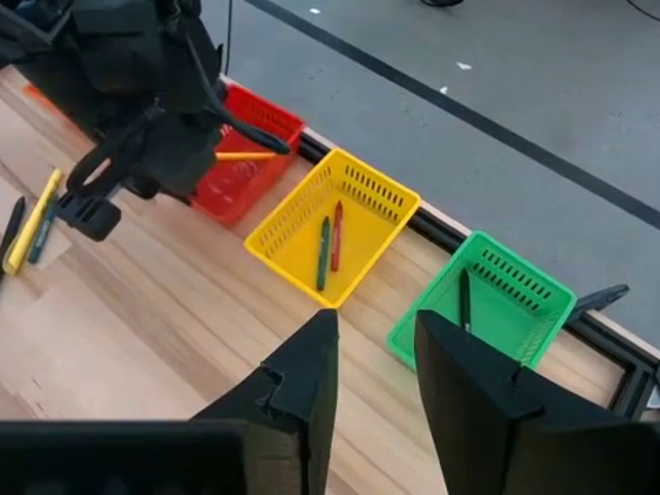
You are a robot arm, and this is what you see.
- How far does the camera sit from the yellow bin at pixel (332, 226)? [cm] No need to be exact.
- 50 cm
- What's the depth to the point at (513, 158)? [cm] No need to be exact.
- 157 cm
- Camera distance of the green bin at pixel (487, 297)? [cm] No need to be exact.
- 46 cm
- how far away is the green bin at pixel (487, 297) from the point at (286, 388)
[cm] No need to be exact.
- 43 cm
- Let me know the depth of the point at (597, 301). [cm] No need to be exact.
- 44 cm
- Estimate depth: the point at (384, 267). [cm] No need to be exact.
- 48 cm
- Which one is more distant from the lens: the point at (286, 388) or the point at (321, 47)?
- The point at (321, 47)
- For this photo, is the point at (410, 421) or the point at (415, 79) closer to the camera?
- The point at (410, 421)
